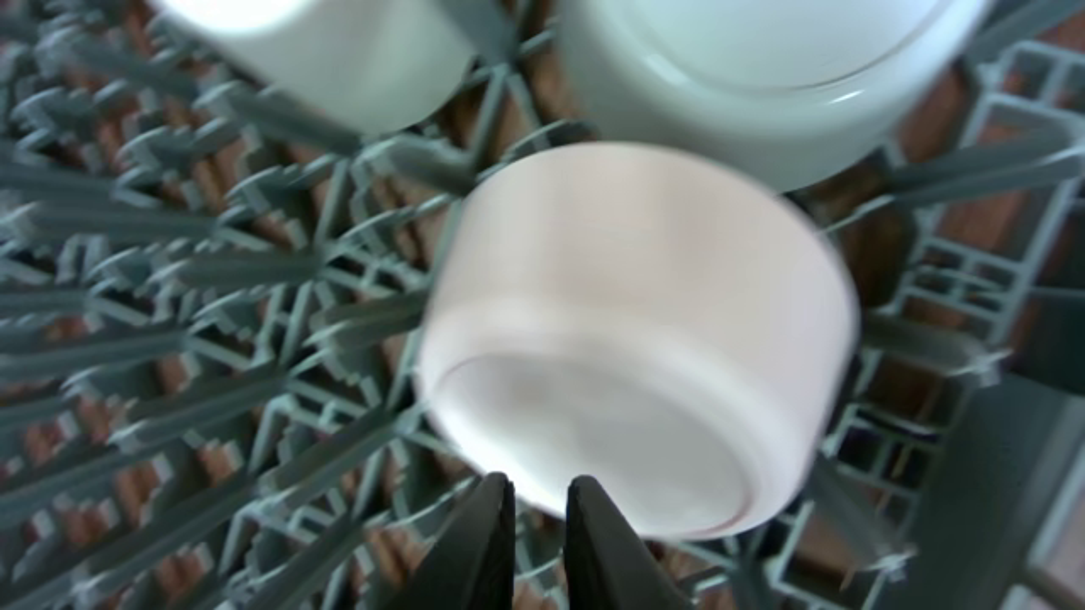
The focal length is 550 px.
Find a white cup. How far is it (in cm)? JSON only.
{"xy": [763, 83], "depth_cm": 13.0}
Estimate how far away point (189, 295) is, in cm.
24.4
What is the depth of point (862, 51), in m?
0.125
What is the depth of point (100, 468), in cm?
22.8
